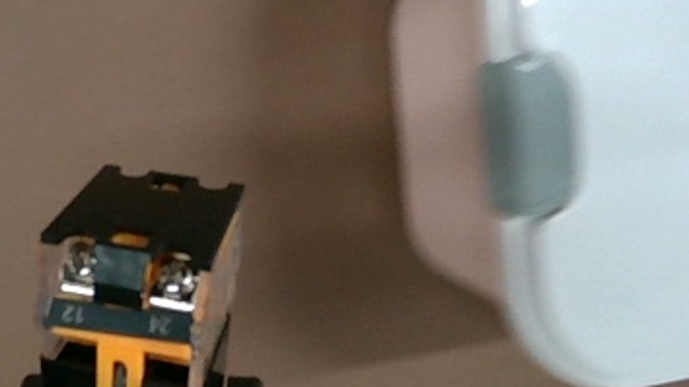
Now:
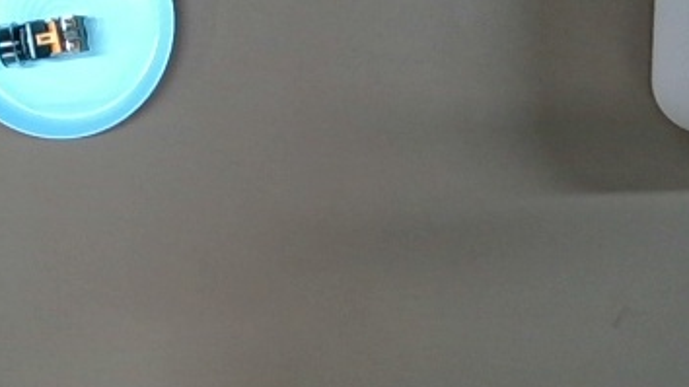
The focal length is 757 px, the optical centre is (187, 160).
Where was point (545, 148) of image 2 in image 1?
[292, 317]
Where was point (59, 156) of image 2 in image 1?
out of view
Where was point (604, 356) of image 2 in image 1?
out of view
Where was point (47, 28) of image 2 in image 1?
out of view
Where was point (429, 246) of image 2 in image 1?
out of view
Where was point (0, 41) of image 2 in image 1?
out of view
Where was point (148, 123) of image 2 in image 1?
out of view
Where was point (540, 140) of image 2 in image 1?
[283, 308]
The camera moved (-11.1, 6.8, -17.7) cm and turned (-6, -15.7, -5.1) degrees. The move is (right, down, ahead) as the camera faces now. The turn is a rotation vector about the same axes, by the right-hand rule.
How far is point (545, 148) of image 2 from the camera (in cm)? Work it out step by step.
Match in image 1: (292, 317)
Lens distortion: small
Without the rotation = (292, 317) rotated by (6, 15.7, 5.1) degrees = (501, 263)
Shift in y = 263 − 148 = 115 px
Pixels from centre = 263 − 160 = 103 px
Depth = (focal length × move down − pixels from centre × move ahead) / shift = (757 × 6.8 − 103 × (-17.7)) / 115 = (5147.6 − (-1823.1)) / 115 = 6970.7 / 115 = 60.6 cm
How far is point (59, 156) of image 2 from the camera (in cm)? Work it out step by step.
Match in image 1: out of view, so can't triangulate
Estimated depth ≈ 62.7 cm
